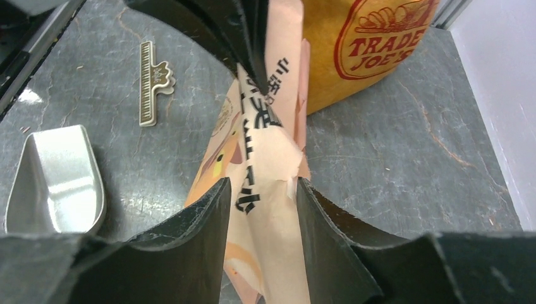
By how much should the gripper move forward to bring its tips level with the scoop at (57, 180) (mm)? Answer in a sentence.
Along the tool axis, the scoop at (57, 180) sits beyond the tool tip by 85 mm.
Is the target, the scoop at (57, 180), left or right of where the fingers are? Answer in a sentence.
From the hand's current position, the scoop at (57, 180) is to the left.
